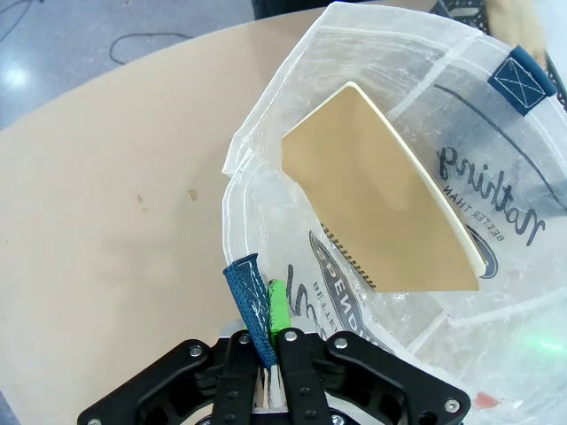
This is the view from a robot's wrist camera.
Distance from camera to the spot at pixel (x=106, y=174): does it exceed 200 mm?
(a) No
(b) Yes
b
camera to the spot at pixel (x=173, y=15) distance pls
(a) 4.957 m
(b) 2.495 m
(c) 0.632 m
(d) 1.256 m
d
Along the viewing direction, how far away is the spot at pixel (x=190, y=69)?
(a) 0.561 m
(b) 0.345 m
b
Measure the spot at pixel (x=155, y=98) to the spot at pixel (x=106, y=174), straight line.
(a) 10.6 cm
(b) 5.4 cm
a
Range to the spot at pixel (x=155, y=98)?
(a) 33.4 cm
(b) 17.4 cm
a
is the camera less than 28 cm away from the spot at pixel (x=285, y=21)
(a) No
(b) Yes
a
